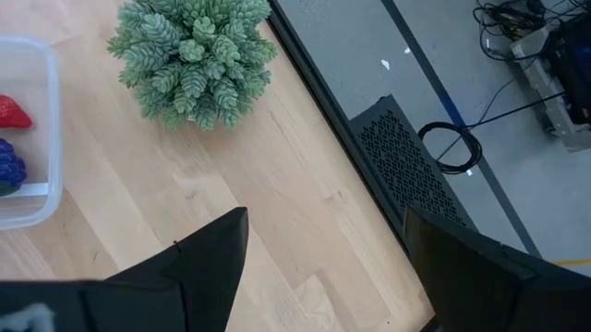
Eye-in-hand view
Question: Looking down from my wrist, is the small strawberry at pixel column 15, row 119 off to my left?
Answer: yes

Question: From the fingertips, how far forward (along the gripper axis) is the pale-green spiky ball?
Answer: 0.155 metres

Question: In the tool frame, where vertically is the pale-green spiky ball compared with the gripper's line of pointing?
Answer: 0.064 metres up

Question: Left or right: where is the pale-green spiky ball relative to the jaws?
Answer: left

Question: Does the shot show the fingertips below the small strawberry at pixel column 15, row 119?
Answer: yes

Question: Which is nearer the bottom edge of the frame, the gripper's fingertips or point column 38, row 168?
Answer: the gripper's fingertips

